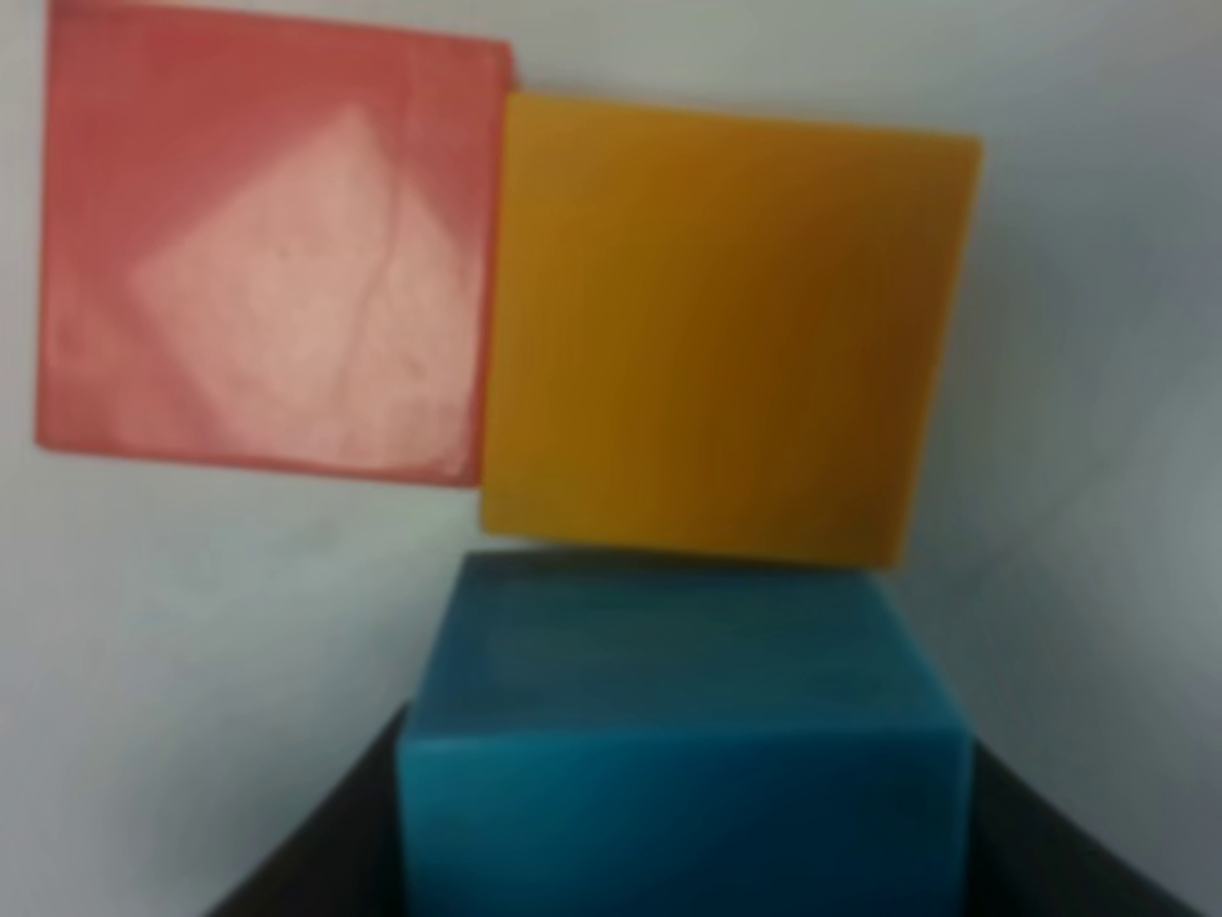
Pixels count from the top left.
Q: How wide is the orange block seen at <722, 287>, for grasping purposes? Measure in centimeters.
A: ~4 cm.
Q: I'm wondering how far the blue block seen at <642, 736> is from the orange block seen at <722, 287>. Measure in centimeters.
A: ~4 cm.
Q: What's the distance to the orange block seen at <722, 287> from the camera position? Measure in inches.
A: ~4 in.
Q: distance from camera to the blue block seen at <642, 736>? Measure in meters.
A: ~0.09 m.
